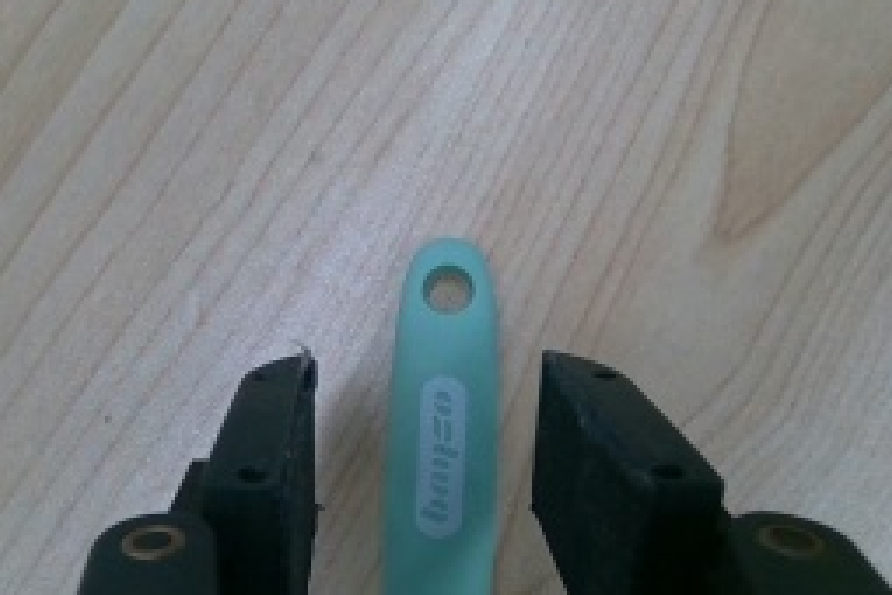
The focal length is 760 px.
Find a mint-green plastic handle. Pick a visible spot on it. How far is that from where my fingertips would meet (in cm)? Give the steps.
Where the fingertips would meet: pixel (414, 425), depth ~ 11.4 cm
Mint-green plastic handle: pixel (446, 379), depth ~ 12.0 cm
Ahead = object depth - fingertip depth = 12.0 - 11.4 = 0.6 cm
Right of the fingertips ~ 0.6 cm
Down from the fingertips ~ -0.7 cm
Total distance = sqrt(ahead**2 + right**2 + down**2) = sqrt(0.6**2 + 0.6**2 + (-0.7)**2) = 1.1 cm
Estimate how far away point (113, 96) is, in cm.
13.3
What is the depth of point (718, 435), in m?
0.12
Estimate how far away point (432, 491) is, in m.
0.12
